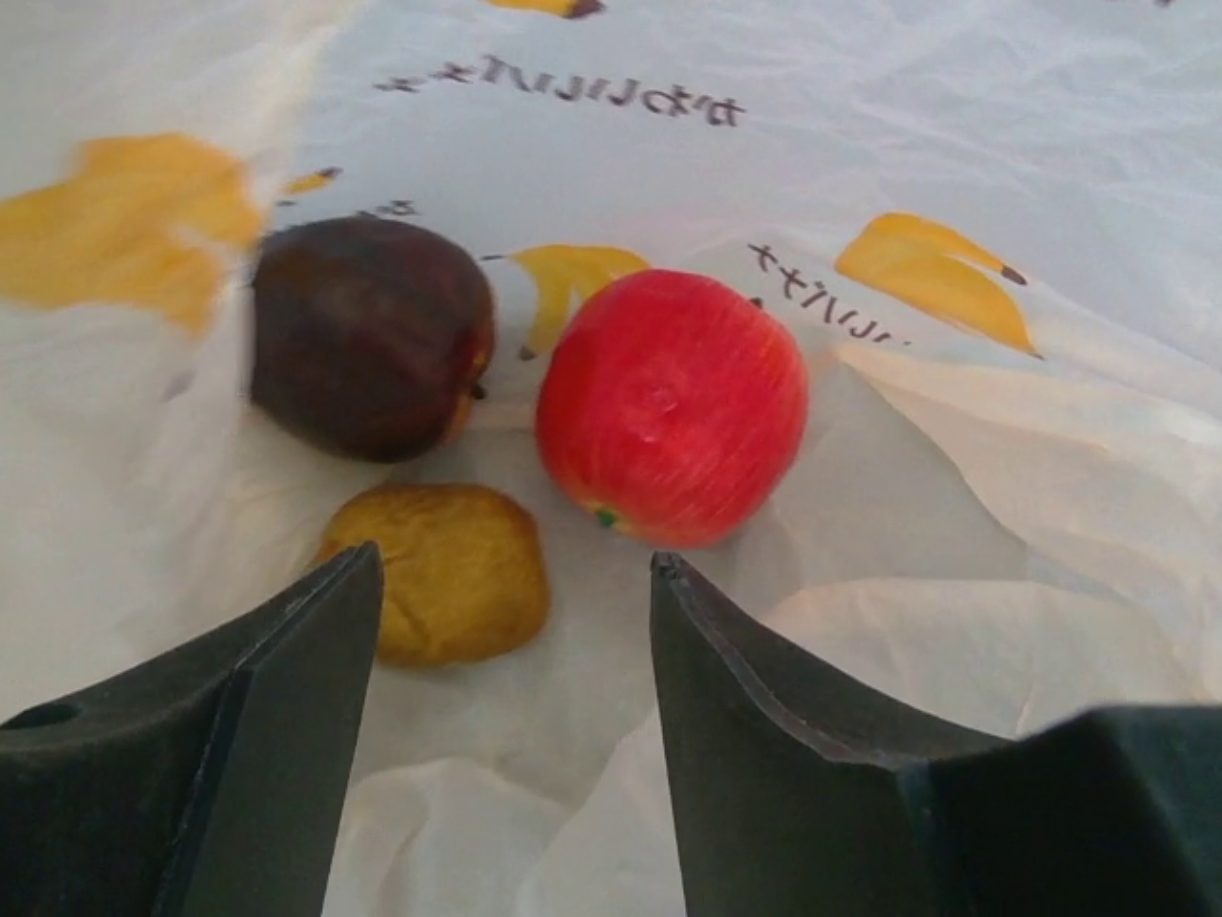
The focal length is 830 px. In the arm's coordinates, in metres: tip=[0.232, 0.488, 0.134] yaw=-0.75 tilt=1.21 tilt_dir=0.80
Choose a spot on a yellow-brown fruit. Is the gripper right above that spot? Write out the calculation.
Yellow-brown fruit: at (453, 570)
Going straight down, the gripper lands at: (510, 630)
Gap right in the image ≈ -0.016 m
Gap up in the image ≈ 0.015 m
Image right, in the arm's axes = (cos(yaw), sin(yaw)) = (cos(-0.75), sin(-0.75)) = (0.732, -0.682)
Image up, in the arm's axes = (-sin(yaw), cos(yaw)) = (0.682, 0.732)
Move = gap right * image right + gap up * image up = -0.016 * (0.732, -0.682) + 0.015 * (0.682, 0.732) = (-0.001, 0.022) m
Goal = tip + move = (0.232, 0.488) + (-0.001, 0.022) = (0.231, 0.510) m
Distance to move = sqrt((-0.001)^2 + 0.022^2) = 0.022 m
Lined up (within 0.02 m)? 0.022 >= 0.02, so no
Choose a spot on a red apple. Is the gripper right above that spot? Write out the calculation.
Red apple: at (673, 405)
Going straight down, the gripper lands at: (510, 630)
Gap right in the image ≈ 0.042 m
Gap up in the image ≈ 0.053 m
Image right, in the arm's axes = (cos(yaw), sin(yaw)) = (cos(-0.75), sin(-0.75)) = (0.732, -0.682)
Image up, in the arm's axes = (-sin(yaw), cos(yaw)) = (0.682, 0.732)
Move = gap right * image right + gap up * image up = 0.042 * (0.732, -0.682) + 0.053 * (0.682, 0.732) = (0.067, 0.010) m
Goal = tip + move = (0.232, 0.488) + (0.067, 0.010) = (0.299, 0.498) m
Distance to move = sqrt(0.067^2 + 0.010^2) = 0.068 m
Lined up (within 0.02 m)? 0.068 >= 0.02, so no
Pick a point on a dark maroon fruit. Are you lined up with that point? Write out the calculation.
Dark maroon fruit: at (367, 365)
Going straight down, the gripper lands at: (510, 630)
Gap right in the image ≈ -0.039 m
Gap up in the image ≈ 0.064 m
Image right, in the arm's axes = (cos(yaw), sin(yaw)) = (cos(-0.75), sin(-0.75)) = (0.732, -0.682)
Image up, in the arm's axes = (-sin(yaw), cos(yaw)) = (0.682, 0.732)
Move = gap right * image right + gap up * image up = -0.039 * (0.732, -0.682) + 0.064 * (0.682, 0.732) = (0.015, 0.073) m
Goal = tip + move = (0.232, 0.488) + (0.015, 0.073) = (0.247, 0.561) m
Distance to move = sqrt(0.015^2 + 0.073^2) = 0.075 m
Lined up (within 0.02 m)? 0.075 >= 0.02, so no
